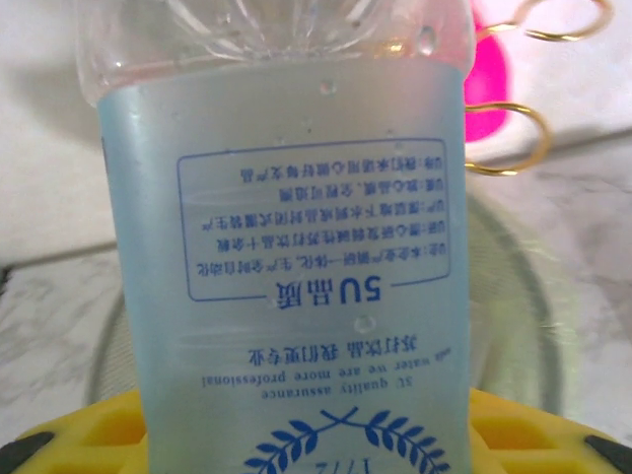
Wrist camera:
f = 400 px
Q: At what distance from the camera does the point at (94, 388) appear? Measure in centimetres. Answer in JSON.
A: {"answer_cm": 23.8}
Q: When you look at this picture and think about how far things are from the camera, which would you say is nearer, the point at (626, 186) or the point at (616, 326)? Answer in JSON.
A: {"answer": "point at (616, 326)"}
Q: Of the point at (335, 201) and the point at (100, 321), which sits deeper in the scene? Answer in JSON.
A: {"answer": "point at (100, 321)"}
